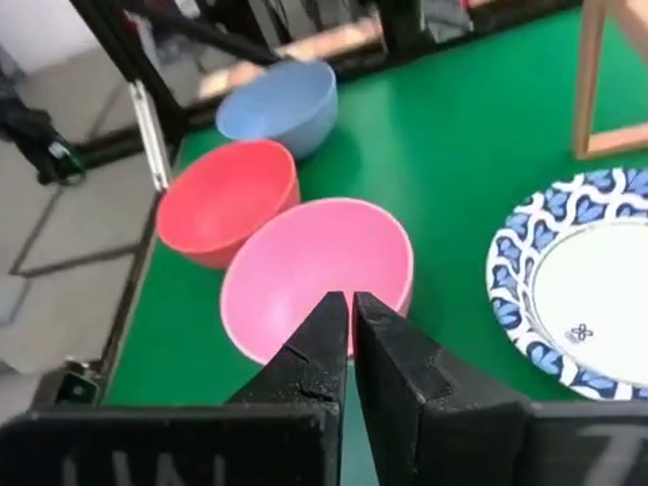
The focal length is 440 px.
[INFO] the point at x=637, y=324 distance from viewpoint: 29 centimetres
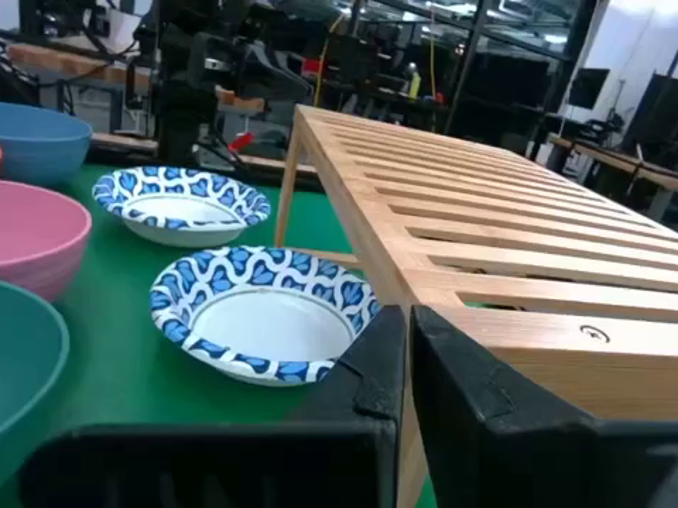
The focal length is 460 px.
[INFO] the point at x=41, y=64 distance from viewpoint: 174 centimetres
